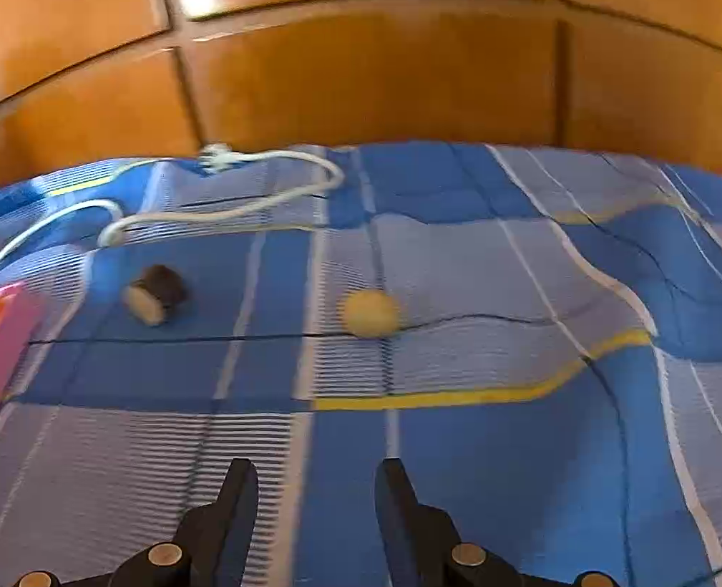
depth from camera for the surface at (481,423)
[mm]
about 170 mm
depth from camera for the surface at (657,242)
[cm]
about 24 cm
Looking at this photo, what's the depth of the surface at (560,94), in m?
about 0.41 m
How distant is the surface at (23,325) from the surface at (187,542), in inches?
about 9 in
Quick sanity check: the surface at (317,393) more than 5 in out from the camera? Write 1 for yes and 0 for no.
1
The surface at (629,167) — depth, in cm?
about 38 cm
